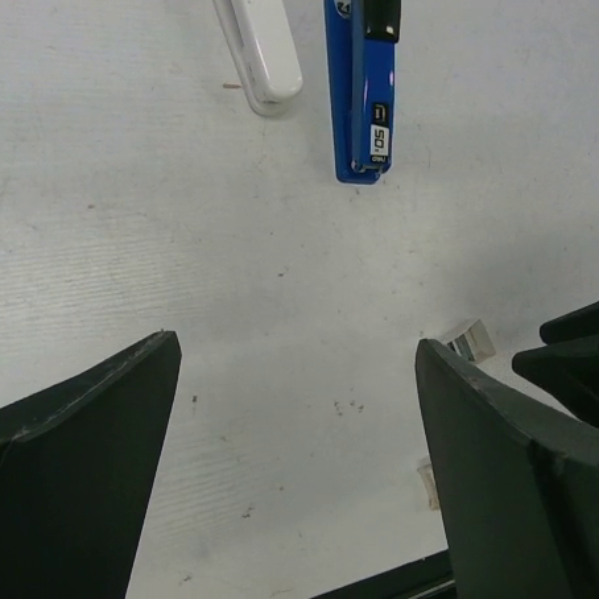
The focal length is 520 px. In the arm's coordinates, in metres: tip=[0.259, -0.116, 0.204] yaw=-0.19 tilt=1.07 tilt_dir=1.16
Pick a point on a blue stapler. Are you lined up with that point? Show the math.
Blue stapler: at (363, 1)
Where the gripper would land if lowered straight down: (198, 354)
Offset right in the image: about 0.085 m
Offset up in the image: about 0.222 m
Image right, in the arm's axes = (cos(yaw), sin(yaw)) = (cos(-0.19), sin(-0.19)) = (0.982, -0.189)
Image up, in the arm's axes = (-sin(yaw), cos(yaw)) = (0.189, 0.982)
Move = offset right * image right + offset up * image up = 0.085 * (0.982, -0.189) + 0.222 * (0.189, 0.982) = (0.125, 0.202) m
New position = tip + move = (0.259, -0.116) + (0.125, 0.202) = (0.384, 0.086) m
Distance to move = sqrt(0.125^2 + 0.202^2) = 0.238 m
Lined up (within 0.02 m)? 0.238 >= 0.02, so no
